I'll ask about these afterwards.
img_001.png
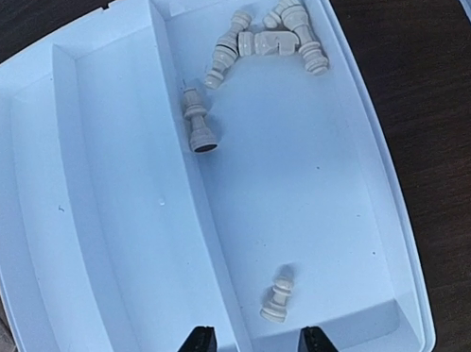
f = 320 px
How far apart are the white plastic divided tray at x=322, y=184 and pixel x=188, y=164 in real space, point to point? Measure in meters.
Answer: As the crow flies, the white plastic divided tray at x=322, y=184 to pixel x=188, y=164 is 0.082 meters.
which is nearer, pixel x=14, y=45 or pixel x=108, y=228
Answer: Comparing pixel x=14, y=45 and pixel x=108, y=228, the smaller distance from the camera belongs to pixel x=108, y=228.
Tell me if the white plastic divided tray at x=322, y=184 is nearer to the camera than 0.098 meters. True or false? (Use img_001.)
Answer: false
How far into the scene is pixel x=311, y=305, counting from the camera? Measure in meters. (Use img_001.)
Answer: The depth of pixel x=311, y=305 is 0.187 meters.
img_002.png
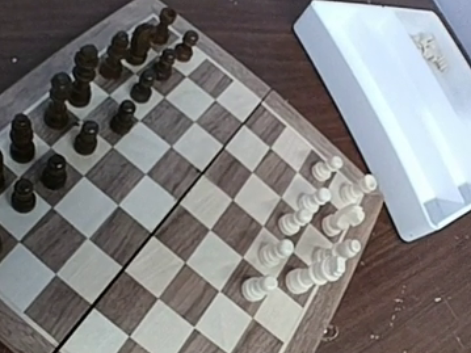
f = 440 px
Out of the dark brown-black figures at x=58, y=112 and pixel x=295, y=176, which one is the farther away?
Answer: Of the dark brown-black figures at x=58, y=112 and pixel x=295, y=176, the camera is farther from pixel x=295, y=176.
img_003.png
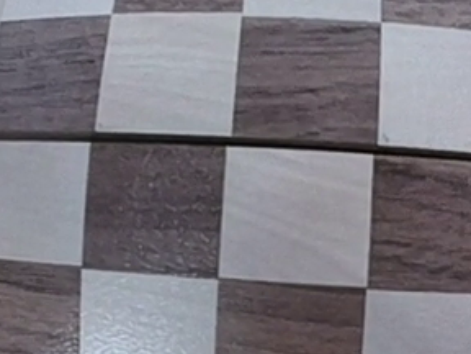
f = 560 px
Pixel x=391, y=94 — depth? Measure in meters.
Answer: In camera coordinates, pixel x=391, y=94 has a depth of 0.114 meters.
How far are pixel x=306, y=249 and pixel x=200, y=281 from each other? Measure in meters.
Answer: Straight-line distance, pixel x=306, y=249 to pixel x=200, y=281: 0.023 meters.
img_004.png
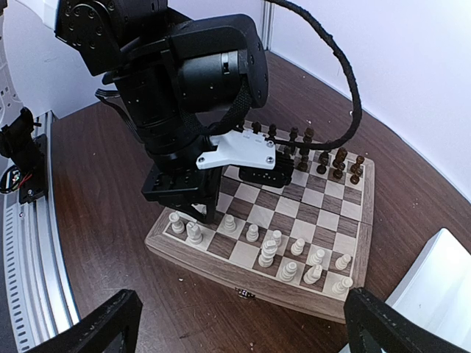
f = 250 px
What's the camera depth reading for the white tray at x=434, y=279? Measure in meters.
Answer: The camera sees the white tray at x=434, y=279 at a depth of 0.283 meters.
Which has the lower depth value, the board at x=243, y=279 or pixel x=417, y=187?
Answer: Between the board at x=243, y=279 and pixel x=417, y=187, the one that comes first in depth is the board at x=243, y=279.
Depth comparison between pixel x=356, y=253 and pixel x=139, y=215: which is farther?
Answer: Of pixel x=356, y=253 and pixel x=139, y=215, the camera is farther from pixel x=139, y=215.
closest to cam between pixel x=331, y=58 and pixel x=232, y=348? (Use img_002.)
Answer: Between pixel x=331, y=58 and pixel x=232, y=348, the one more in the foreground is pixel x=232, y=348.
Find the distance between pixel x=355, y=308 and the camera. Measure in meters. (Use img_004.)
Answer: Pixel x=355, y=308 lies at roughly 0.084 meters from the camera.
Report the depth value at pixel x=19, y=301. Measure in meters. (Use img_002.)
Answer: The range from the camera to pixel x=19, y=301 is 0.225 meters.
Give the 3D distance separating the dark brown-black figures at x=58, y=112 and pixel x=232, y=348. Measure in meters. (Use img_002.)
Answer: As the crow flies, the dark brown-black figures at x=58, y=112 to pixel x=232, y=348 is 0.191 meters.
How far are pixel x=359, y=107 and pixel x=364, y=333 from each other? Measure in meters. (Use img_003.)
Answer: Measured in 3D, the distance from pixel x=359, y=107 to pixel x=364, y=333 is 0.047 meters.
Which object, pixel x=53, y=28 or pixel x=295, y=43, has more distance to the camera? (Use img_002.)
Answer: Between pixel x=295, y=43 and pixel x=53, y=28, the one that lies farther from the camera is pixel x=295, y=43.
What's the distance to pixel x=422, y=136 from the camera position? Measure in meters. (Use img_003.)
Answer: From the look of it, pixel x=422, y=136 is 0.111 meters from the camera.
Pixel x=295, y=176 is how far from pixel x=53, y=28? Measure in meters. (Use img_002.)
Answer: The straight-line distance between pixel x=53, y=28 and pixel x=295, y=176 is 0.240 meters.
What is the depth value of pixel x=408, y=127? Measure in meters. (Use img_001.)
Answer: In camera coordinates, pixel x=408, y=127 has a depth of 0.190 meters.
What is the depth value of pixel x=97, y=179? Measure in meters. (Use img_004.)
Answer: From the look of it, pixel x=97, y=179 is 0.399 meters from the camera.
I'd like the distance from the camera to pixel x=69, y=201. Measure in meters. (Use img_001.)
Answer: The range from the camera to pixel x=69, y=201 is 0.183 meters.
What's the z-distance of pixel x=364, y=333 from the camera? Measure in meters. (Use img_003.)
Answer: Measured from the camera, pixel x=364, y=333 is 0.108 meters away.
